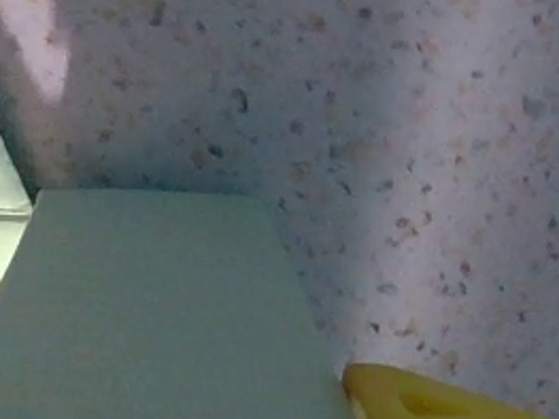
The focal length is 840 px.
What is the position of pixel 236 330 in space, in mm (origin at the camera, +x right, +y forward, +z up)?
(-5, 103, -14)

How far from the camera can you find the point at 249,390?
0.09 metres

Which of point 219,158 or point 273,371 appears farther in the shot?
point 219,158

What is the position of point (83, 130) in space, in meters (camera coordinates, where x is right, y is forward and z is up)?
(-0.037, 0.153, 0.015)

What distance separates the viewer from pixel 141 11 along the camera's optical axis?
0.15m

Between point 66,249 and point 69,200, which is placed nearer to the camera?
point 66,249

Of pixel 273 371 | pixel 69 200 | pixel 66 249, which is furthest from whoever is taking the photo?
pixel 69 200

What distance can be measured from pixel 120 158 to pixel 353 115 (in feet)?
0.14

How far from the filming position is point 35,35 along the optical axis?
147 mm

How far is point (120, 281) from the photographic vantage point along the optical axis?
11.4 centimetres

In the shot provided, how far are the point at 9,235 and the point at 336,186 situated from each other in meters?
0.06

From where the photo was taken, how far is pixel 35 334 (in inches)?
3.74

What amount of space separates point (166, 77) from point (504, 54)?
61 millimetres

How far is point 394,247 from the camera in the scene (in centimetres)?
16.6

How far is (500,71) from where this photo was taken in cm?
15.7

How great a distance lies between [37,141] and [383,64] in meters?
0.07

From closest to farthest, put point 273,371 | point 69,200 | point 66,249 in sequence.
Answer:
point 273,371 < point 66,249 < point 69,200

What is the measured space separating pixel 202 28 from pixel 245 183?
3.0 cm

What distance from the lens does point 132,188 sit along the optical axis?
15.7cm

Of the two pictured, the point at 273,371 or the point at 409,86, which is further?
the point at 409,86

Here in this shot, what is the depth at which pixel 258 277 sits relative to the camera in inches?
4.80

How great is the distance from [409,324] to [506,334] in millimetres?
19

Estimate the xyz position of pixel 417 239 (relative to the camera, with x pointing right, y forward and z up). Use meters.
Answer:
(0.025, 0.166, -0.005)
